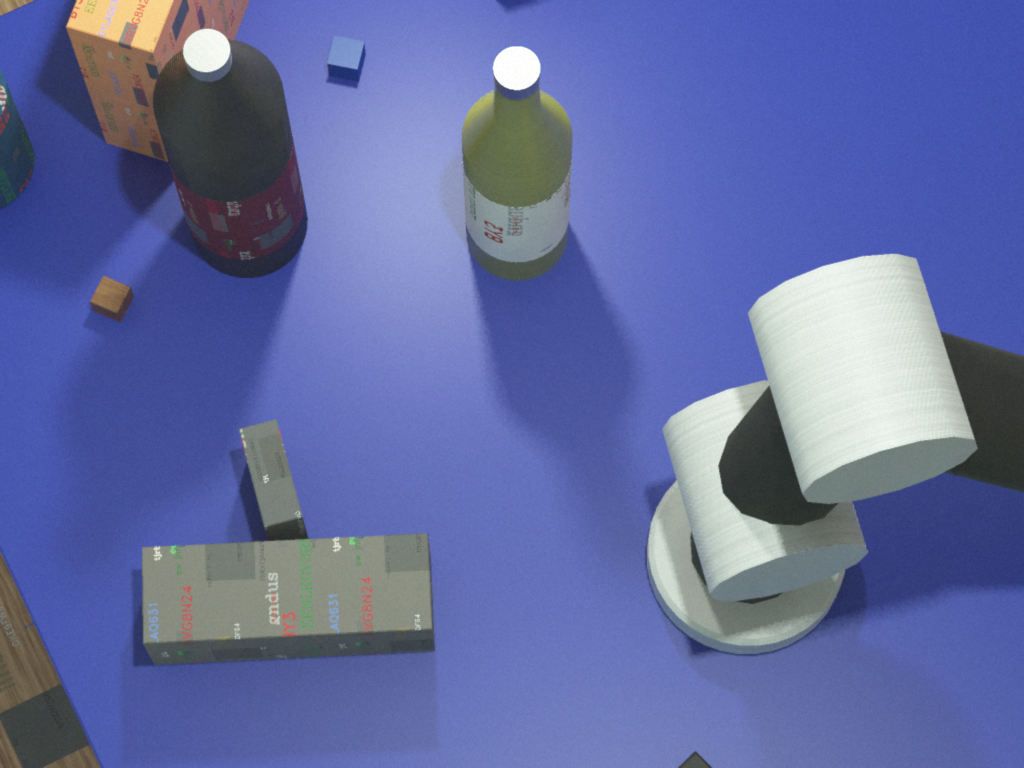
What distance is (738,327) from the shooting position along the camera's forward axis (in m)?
2.18

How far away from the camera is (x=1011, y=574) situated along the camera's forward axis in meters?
2.12

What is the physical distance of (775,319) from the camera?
174.4 centimetres

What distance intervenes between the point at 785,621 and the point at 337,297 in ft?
1.34

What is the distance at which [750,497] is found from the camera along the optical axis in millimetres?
1876

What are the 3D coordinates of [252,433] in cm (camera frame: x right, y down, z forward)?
(-18.2, 3.5, 207.9)

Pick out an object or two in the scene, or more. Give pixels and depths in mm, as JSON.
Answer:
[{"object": "bottle", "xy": [517, 172], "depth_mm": 2003}]

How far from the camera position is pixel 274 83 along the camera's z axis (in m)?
1.98

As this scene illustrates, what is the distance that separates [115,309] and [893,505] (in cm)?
58.2

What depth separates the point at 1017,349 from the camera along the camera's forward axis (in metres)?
2.17

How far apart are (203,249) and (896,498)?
0.54 m

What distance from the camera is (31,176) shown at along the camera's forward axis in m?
2.21

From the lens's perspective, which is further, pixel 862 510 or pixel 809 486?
pixel 862 510

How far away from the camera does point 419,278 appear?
2.19 m

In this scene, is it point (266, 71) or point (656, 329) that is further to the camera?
point (656, 329)

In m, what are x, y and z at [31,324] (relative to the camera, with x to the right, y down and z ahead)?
(-0.353, -0.044, 2.182)

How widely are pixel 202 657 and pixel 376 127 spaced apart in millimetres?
426

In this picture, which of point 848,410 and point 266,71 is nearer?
point 848,410
